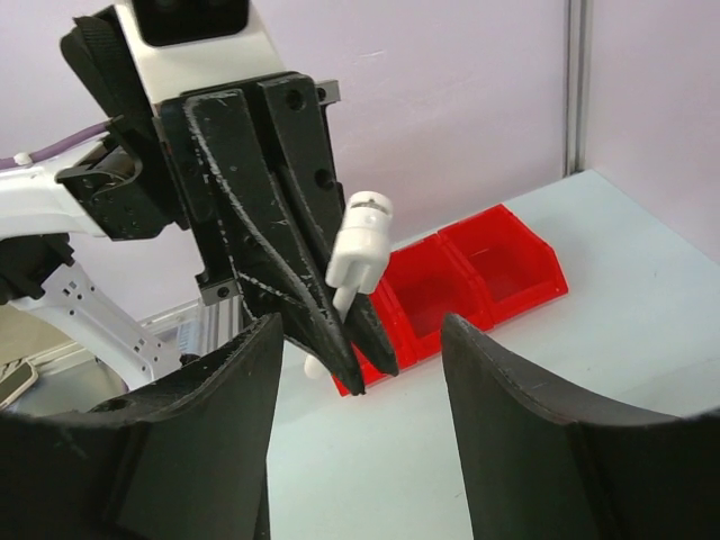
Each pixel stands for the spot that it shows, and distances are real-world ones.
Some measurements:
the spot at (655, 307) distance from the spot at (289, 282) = 0.610m
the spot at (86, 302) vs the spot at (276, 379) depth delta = 0.344m
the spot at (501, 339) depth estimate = 0.640m
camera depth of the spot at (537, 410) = 0.071m
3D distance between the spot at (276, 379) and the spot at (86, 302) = 0.445m
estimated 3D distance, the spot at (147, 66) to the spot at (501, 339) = 0.575m
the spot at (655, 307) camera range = 0.602m
